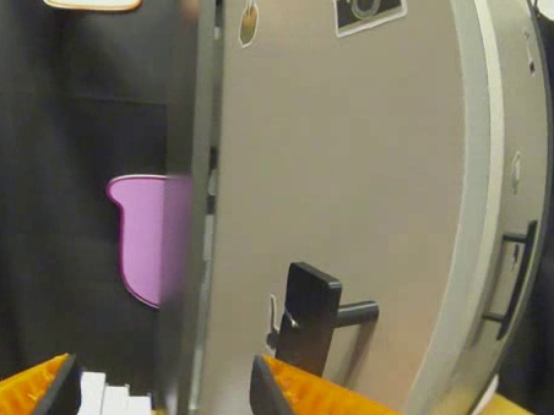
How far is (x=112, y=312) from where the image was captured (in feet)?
2.106

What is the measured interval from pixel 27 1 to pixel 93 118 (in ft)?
0.913

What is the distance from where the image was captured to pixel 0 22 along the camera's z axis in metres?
0.467

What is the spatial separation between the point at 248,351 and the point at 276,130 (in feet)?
0.579

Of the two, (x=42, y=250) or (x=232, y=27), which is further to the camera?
(x=42, y=250)

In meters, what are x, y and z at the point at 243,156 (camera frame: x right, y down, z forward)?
(-0.024, -0.043, 0.284)

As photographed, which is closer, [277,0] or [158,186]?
[277,0]

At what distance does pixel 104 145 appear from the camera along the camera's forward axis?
0.593 metres

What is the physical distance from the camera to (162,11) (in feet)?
1.877

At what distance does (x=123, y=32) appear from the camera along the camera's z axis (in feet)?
1.826

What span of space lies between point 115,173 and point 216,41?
38.7 cm

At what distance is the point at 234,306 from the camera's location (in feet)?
0.964

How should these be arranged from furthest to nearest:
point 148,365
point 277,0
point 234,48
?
point 148,365 > point 234,48 > point 277,0

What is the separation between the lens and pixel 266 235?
0.830ft

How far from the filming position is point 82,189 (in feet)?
1.938

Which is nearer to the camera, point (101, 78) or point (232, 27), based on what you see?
point (232, 27)

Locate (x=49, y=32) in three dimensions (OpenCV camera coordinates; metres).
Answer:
(-0.361, -0.339, 0.511)

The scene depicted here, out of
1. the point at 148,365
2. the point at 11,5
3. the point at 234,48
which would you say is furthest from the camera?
the point at 148,365

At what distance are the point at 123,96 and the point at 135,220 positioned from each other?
9.59 inches

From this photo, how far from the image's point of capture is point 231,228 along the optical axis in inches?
11.94

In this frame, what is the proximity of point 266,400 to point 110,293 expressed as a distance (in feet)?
1.974

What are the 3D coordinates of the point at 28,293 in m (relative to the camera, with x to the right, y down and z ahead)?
(-0.422, 0.180, 0.569)

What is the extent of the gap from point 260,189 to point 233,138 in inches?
2.52
